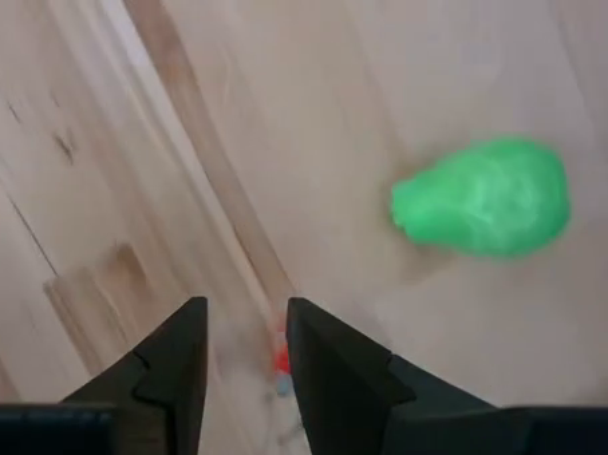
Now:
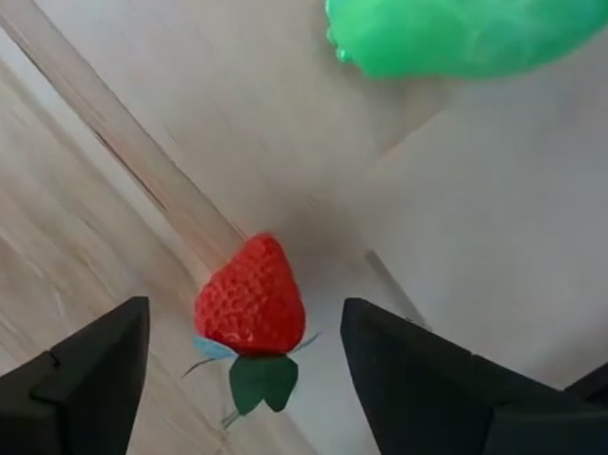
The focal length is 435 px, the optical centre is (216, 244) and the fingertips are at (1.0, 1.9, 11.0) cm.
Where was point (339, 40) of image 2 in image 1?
[397, 213]
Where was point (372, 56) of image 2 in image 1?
[416, 228]
